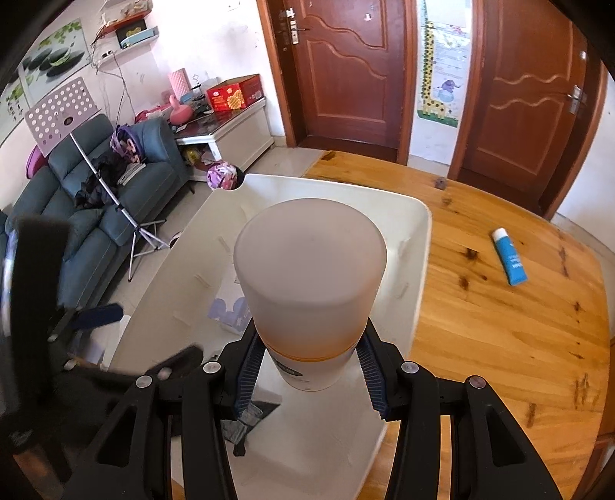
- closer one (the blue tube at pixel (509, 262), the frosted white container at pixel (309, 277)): the frosted white container
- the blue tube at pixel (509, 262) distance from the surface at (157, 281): 42 centimeters
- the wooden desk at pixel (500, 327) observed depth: 20 centimeters
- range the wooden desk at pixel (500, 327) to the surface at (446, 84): 129 centimeters
